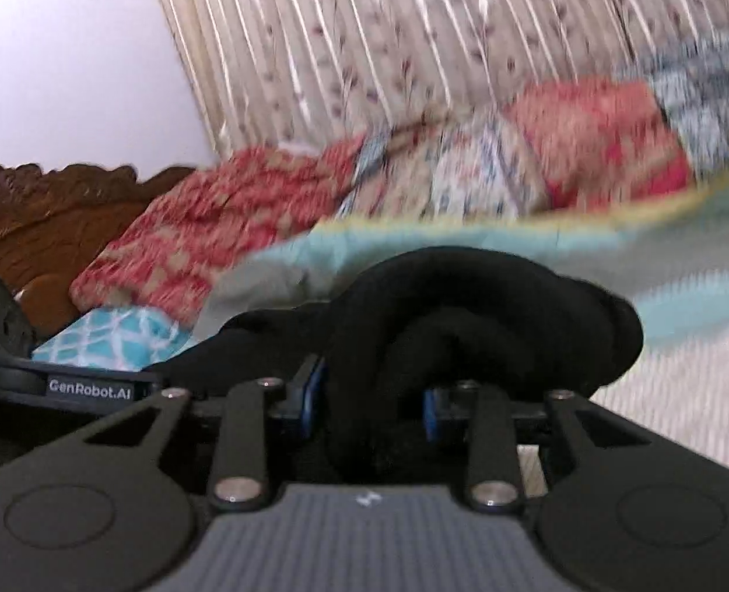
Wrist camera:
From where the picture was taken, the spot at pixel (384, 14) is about 112.9 cm away.
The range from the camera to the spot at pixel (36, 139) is 92.4 cm.
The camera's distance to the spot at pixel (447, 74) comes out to 116.3 cm.
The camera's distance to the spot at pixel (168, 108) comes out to 136.7 cm.
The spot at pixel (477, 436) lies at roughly 7.4 cm from the camera.
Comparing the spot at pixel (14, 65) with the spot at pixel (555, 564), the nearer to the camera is the spot at pixel (555, 564).
